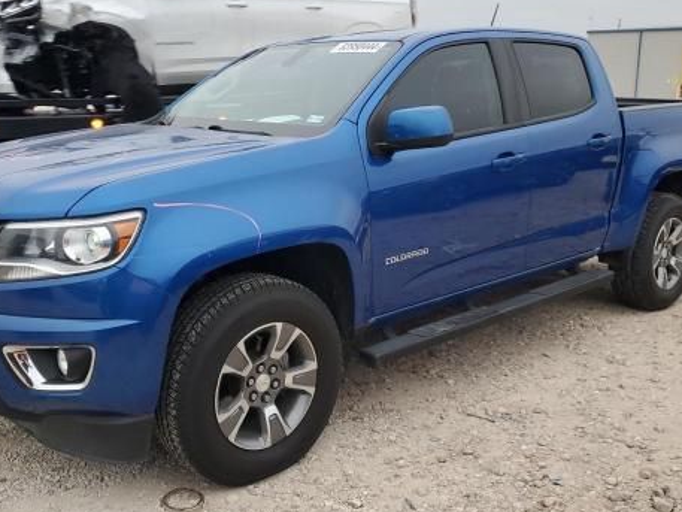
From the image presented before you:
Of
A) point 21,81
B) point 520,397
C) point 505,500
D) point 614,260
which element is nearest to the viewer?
point 505,500

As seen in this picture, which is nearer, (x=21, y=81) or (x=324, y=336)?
(x=324, y=336)

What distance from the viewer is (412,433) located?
139 inches

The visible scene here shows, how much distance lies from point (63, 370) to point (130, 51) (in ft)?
16.0

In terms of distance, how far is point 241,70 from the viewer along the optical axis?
14.1ft

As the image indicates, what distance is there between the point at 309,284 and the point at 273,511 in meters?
0.94

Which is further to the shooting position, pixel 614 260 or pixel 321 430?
pixel 614 260

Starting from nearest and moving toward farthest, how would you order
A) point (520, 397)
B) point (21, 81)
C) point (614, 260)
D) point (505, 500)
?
point (505, 500) < point (520, 397) < point (614, 260) < point (21, 81)

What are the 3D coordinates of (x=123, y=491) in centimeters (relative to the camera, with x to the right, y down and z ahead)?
(-85, 92, 305)

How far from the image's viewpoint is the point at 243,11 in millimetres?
7466

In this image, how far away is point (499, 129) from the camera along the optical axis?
3926 mm

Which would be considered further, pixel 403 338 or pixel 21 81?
pixel 21 81

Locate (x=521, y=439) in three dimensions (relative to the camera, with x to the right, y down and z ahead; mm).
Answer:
(794, 806, 3477)

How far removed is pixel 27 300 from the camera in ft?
8.36

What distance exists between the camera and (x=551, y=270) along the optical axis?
441 cm

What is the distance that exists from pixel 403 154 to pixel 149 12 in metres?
4.32

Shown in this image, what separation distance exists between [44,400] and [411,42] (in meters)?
2.29

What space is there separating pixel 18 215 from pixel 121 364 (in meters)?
0.61

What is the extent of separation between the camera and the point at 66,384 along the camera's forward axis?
8.58ft

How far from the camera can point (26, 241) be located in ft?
8.44

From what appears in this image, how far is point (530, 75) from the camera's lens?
4258 mm

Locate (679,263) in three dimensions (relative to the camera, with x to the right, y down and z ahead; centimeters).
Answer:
(231, 5, 536)

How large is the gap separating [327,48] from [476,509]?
2.34 meters
